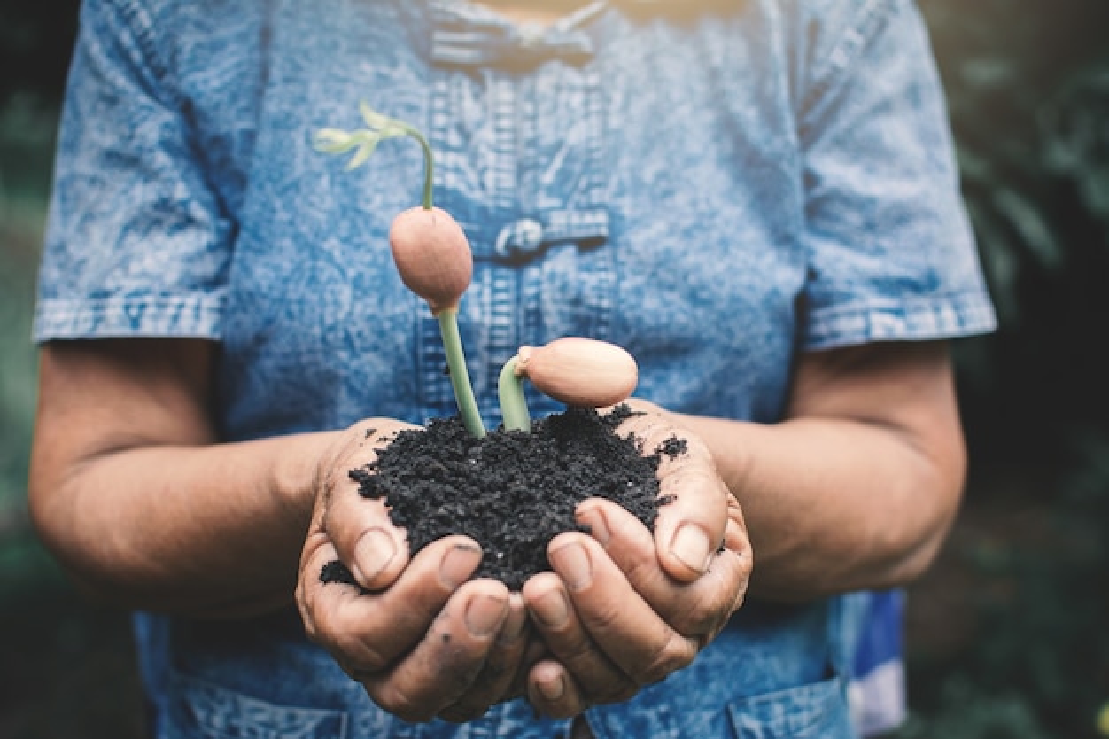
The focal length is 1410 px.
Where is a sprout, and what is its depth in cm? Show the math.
Location: (422, 248)
Opposite edges: (362, 103), (482, 433)
Span in pixels = sqrt((482 - 362)**2 + (433 - 103)**2) = 351 px
True span ~ 11.8 cm
Distance from the camera = focal length * true span / span in pixels = 1410 * 11.8 / 351 = 47.4 cm
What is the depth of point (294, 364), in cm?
57.8
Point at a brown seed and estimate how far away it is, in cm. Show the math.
Location: (580, 371)
Opposite edges: (516, 364), (638, 380)
Span in pixels = sqrt((638 - 516)**2 + (380 - 364)**2) = 123 px
True span ~ 4.3 cm
Distance from the camera = focal length * true span / span in pixels = 1410 * 4.3 / 123 = 49.3 cm
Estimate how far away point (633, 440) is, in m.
0.513
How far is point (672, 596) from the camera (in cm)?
44.9
